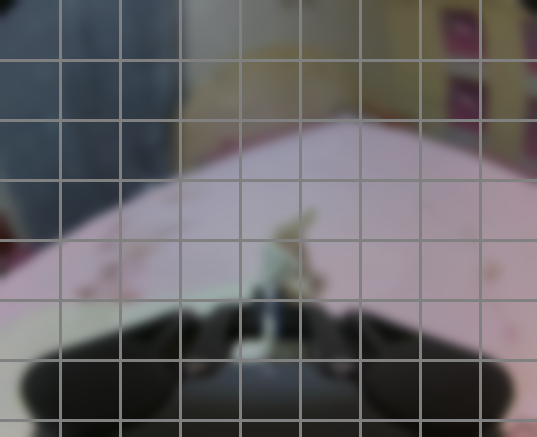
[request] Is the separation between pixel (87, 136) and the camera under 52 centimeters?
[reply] No.
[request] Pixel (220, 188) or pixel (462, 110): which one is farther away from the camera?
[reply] Pixel (462, 110).
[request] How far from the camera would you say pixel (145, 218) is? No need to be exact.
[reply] 44 centimeters.
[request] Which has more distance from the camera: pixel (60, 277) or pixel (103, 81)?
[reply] Pixel (103, 81).
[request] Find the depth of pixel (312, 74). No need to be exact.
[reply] 154 centimeters.
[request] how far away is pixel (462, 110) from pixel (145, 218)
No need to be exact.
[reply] 228 centimeters.
